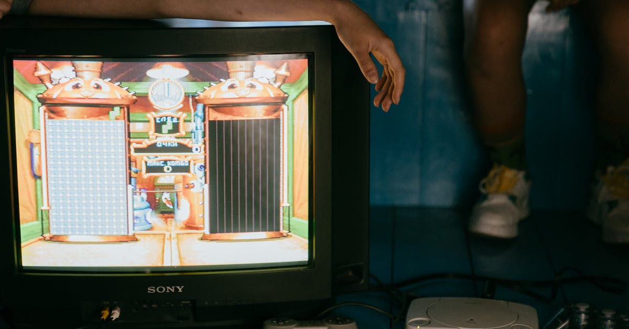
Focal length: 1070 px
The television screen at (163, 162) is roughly 0.40 m across.
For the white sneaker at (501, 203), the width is 0.10 m.
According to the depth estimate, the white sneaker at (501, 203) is 2.08 m from the camera.
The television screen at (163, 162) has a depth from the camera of 1.45 m.
